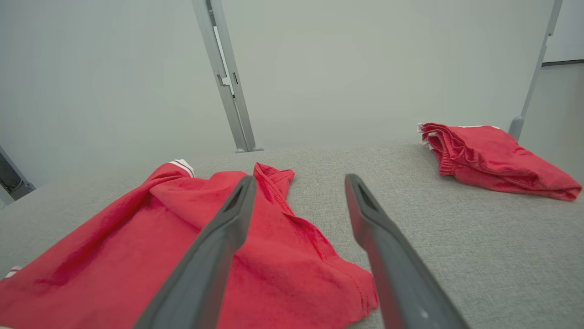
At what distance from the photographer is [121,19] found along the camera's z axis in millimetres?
647

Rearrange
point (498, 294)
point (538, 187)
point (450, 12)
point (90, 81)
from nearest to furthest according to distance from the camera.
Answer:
point (498, 294) < point (538, 187) < point (450, 12) < point (90, 81)

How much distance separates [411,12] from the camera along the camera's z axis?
0.62 m

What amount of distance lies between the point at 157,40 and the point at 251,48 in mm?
290

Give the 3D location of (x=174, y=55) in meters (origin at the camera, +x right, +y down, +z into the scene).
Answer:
(-0.364, -0.339, 0.693)

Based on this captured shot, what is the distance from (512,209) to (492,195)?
1.03 inches

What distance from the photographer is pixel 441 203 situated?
27.3 centimetres

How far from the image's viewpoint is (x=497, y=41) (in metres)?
0.65

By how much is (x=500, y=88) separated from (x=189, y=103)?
103.7cm

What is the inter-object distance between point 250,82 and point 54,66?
661mm

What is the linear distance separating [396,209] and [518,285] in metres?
0.12

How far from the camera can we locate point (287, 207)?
285 mm

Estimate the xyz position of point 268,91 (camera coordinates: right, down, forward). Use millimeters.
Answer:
(-75, -238, 739)

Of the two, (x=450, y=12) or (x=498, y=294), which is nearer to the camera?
(x=498, y=294)

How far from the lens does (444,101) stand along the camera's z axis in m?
0.74

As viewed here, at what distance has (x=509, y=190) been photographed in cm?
27.3

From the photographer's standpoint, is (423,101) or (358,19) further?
(423,101)

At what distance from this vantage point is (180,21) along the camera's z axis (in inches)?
25.53

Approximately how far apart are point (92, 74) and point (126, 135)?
224 millimetres

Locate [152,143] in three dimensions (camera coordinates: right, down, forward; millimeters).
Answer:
(-522, -76, 840)

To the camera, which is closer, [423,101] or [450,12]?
[450,12]

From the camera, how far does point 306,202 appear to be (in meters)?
0.30

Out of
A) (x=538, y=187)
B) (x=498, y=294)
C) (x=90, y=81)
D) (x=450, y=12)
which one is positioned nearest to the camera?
(x=498, y=294)
